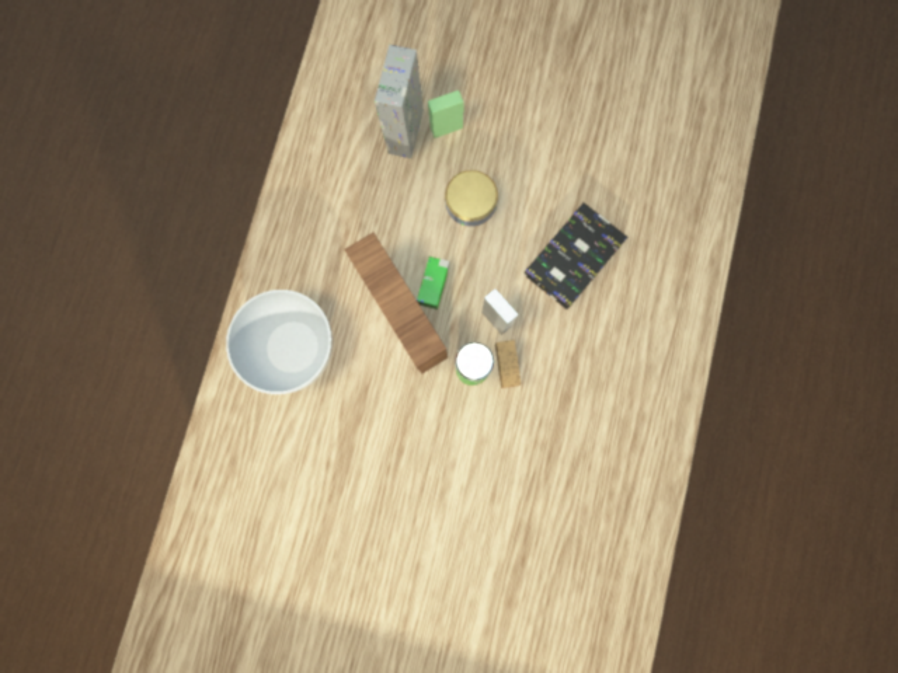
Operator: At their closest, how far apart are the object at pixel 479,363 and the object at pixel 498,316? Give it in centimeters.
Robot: 4 cm
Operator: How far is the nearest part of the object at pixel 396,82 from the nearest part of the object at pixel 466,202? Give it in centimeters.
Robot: 8 cm
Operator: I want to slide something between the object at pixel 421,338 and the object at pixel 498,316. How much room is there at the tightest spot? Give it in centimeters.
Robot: 8 cm
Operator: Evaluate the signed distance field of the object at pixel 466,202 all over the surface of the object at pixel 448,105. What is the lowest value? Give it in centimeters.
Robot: 8 cm
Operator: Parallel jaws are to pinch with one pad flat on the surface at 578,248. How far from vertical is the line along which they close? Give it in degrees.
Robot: 0°
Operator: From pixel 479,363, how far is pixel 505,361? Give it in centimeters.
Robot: 10 cm
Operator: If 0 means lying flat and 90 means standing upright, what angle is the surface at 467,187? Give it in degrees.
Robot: 0°
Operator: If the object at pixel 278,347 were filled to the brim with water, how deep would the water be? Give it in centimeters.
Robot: 7 cm
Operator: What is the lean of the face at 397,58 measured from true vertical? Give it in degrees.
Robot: 90°
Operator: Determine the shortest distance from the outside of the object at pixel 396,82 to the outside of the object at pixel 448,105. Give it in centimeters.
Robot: 2 cm
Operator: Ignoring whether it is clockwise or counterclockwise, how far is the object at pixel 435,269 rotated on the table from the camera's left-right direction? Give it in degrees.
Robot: 75°
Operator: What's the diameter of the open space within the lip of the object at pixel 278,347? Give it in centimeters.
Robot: 15 cm
